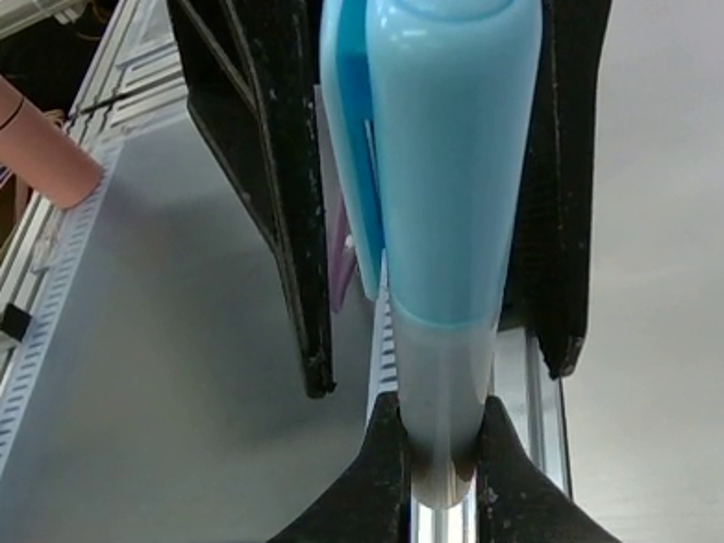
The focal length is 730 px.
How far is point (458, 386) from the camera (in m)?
0.101
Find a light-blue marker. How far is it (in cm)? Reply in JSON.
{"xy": [428, 56], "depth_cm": 5.5}
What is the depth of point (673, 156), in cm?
49.1
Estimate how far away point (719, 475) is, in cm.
36.8
